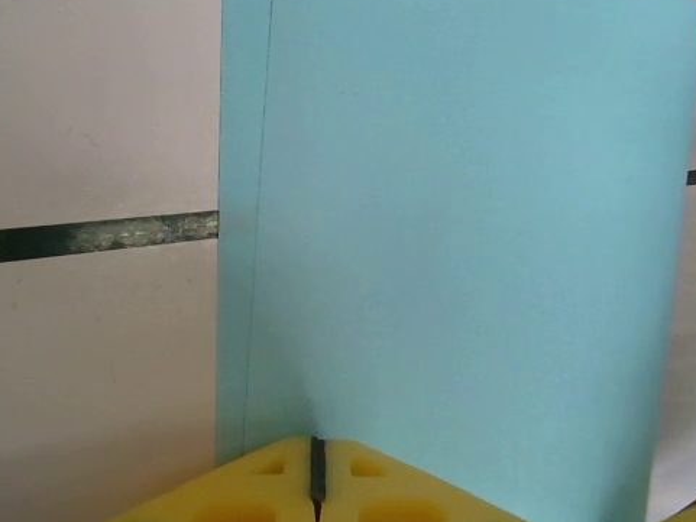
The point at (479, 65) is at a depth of 4 in.
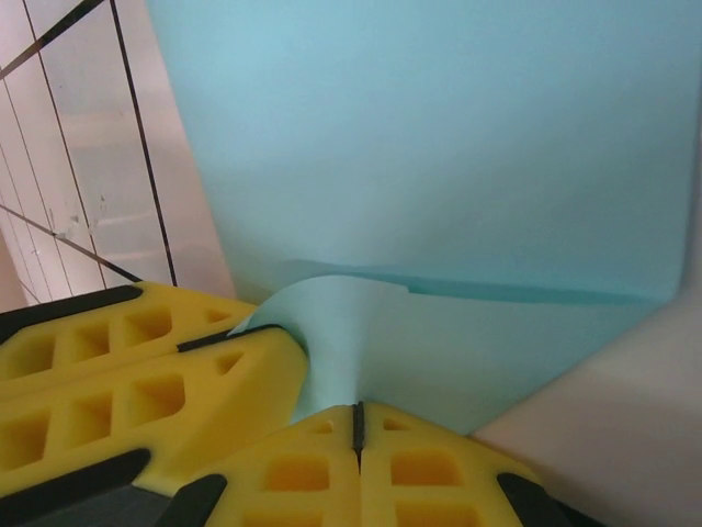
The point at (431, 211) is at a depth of 3 in.
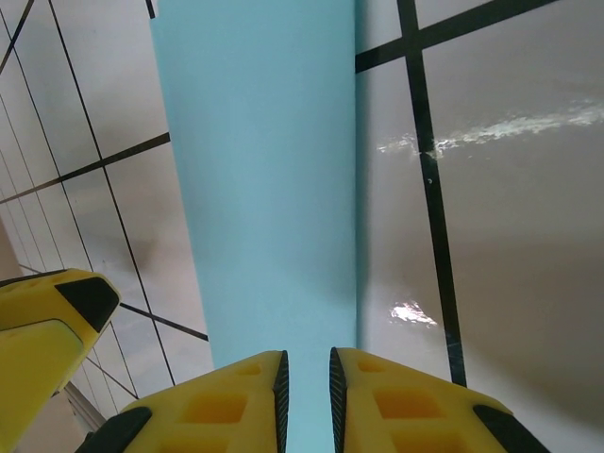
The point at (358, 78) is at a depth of 4 in.
